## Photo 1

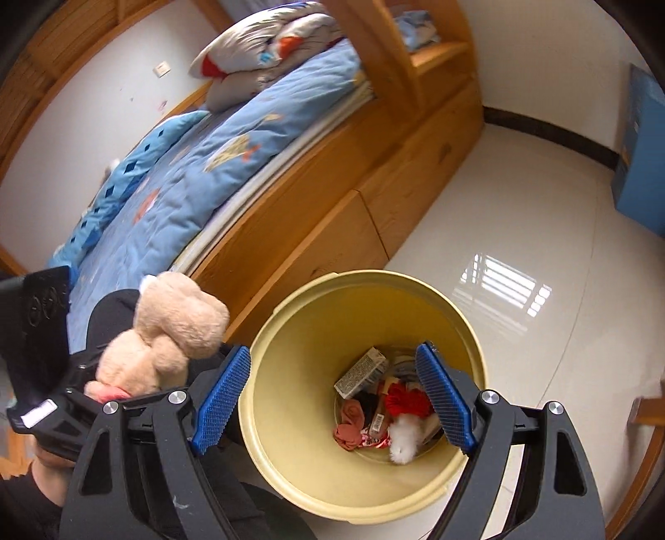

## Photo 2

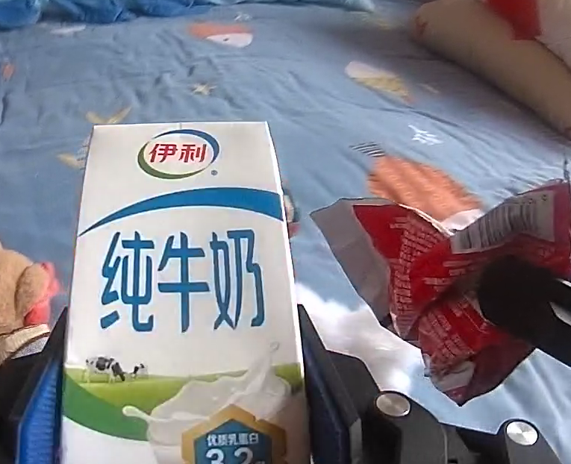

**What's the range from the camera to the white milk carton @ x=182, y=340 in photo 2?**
About 94 mm.

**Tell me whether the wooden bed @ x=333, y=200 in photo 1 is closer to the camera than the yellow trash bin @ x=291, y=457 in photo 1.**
Nope.

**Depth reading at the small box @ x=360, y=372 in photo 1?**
About 454 mm.

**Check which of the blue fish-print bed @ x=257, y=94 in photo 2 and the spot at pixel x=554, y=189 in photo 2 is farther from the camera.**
The blue fish-print bed @ x=257, y=94 in photo 2.

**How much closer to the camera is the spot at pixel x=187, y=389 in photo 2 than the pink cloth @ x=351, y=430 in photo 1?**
322 mm.

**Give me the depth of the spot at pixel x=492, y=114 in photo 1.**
About 671 mm.

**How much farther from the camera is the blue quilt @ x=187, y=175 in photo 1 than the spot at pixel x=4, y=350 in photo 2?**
203 mm.

